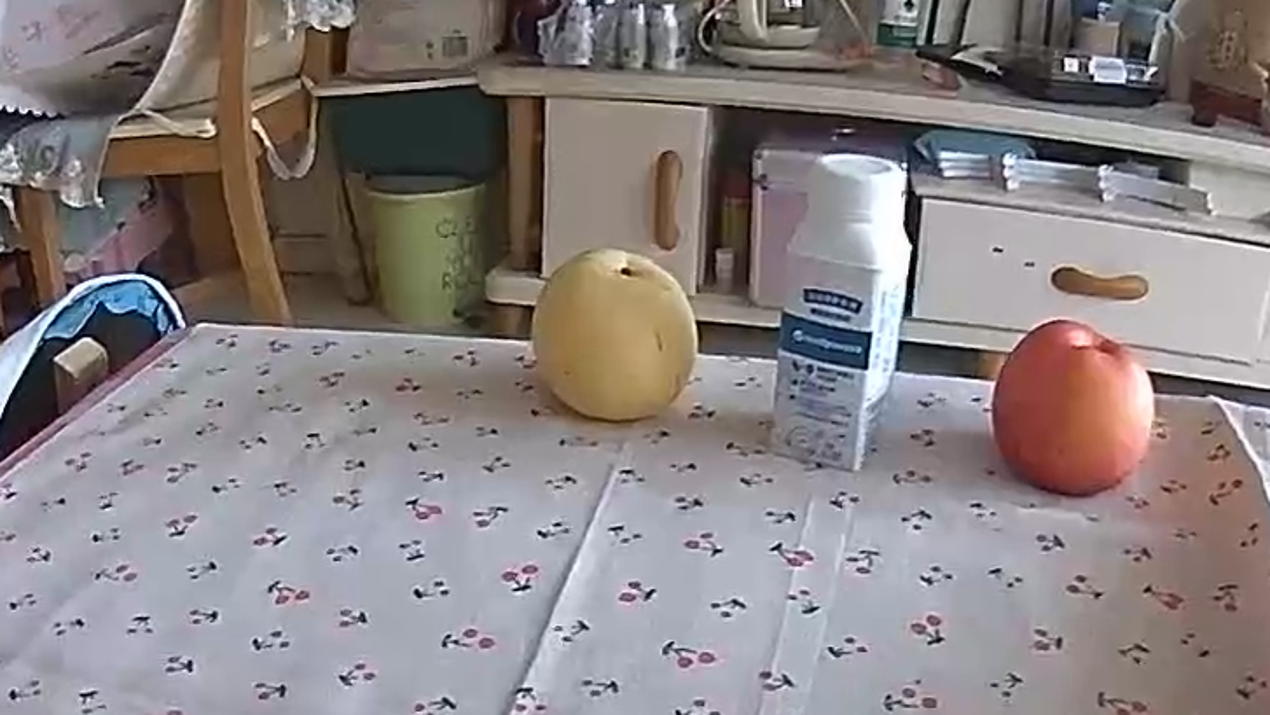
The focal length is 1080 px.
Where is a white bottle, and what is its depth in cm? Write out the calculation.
Position in the image: (837, 343)
Edge pixels: (786, 303), (901, 318)
Size in the image = √((901 - 786)² + (318 - 303)²) = 116 px
Physical size ≈ 5.0 cm
Distance = focal length × physical size / size in the image = 1080 × 5.0 / 116 = 46.6 cm
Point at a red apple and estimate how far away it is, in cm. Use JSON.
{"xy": [1069, 406], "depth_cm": 43.8}
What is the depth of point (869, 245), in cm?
43.2
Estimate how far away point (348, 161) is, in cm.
172.3
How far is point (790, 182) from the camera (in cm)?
143.9
